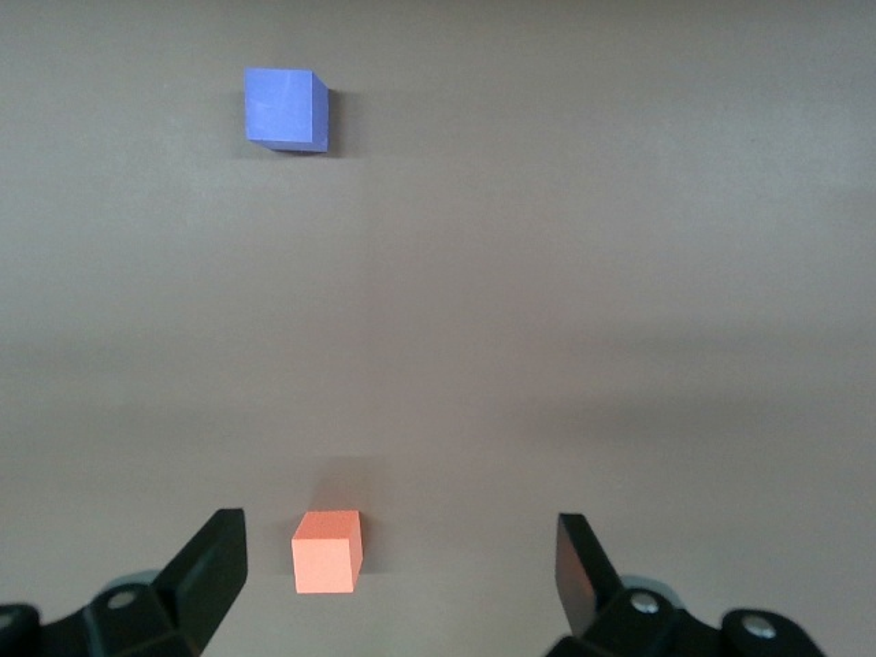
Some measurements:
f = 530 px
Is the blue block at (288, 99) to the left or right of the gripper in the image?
Left

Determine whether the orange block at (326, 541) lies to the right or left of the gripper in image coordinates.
Left

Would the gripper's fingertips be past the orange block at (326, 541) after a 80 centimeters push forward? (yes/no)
Yes

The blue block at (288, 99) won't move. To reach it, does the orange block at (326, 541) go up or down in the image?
Up

